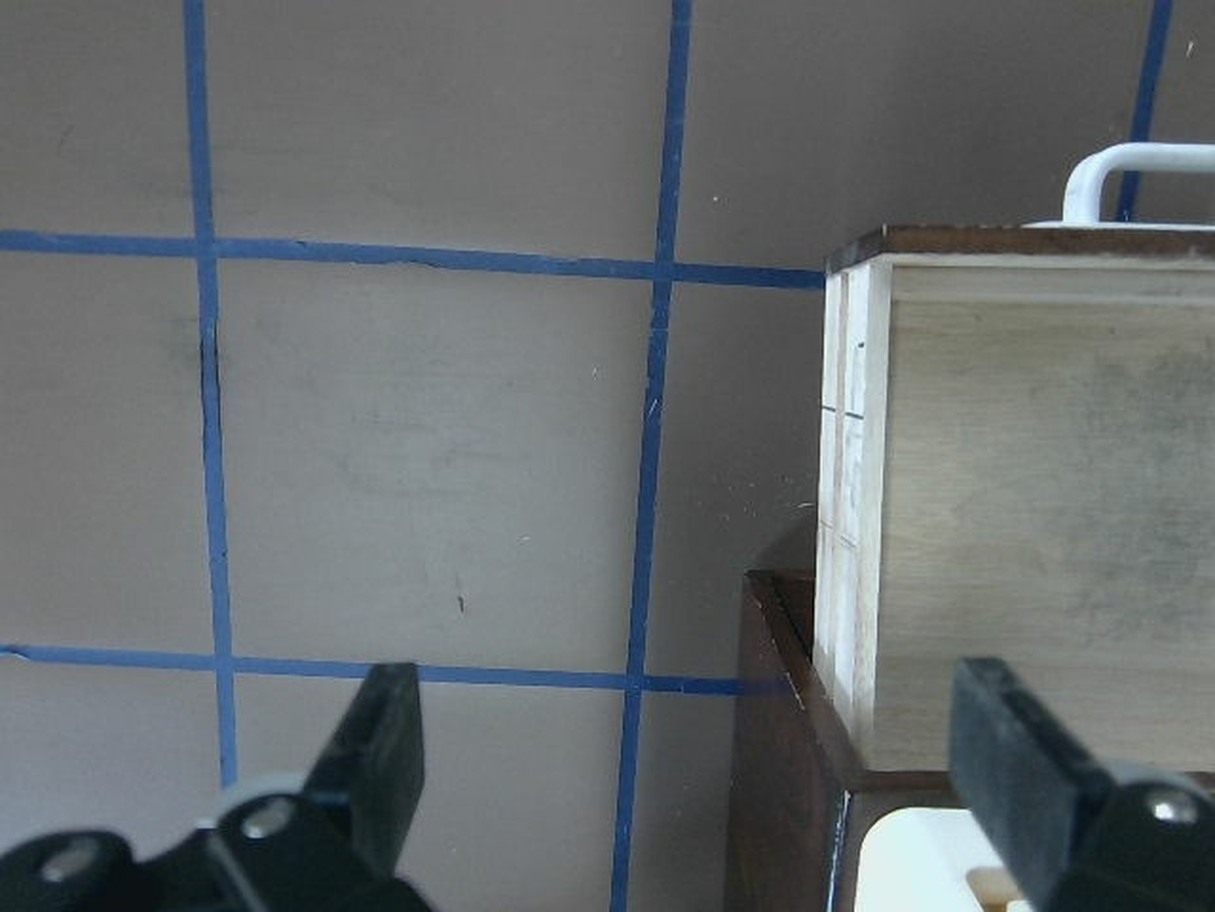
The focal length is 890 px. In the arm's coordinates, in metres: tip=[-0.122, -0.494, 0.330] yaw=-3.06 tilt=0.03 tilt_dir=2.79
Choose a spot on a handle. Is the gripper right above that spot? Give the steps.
Handle: pixel (1132, 156)
Spot straight below the gripper: (638, 393)
Error right in the image ≈ 0.179 m
Error up in the image ≈ 0.105 m
Image right, in the arm's axes = (cos(yaw), sin(yaw)) = (cos(-3.06), sin(-3.06)) = (-0.997, -0.082)
Image up, in the arm's axes = (-sin(yaw), cos(yaw)) = (0.082, -0.997)
Move = error right · image right + error up · image up = 0.179 · (-0.997, -0.082) + 0.105 · (0.082, -0.997) = (-0.170, -0.119) m
Goal = tip + move = (-0.122, -0.494) + (-0.170, -0.119) = (-0.292, -0.613) m
Distance to move = √((-0.170)² + (-0.119)²) = 0.208 m
Lined up (within 0.02 m)? 0.208 ≥ 0.02, so no
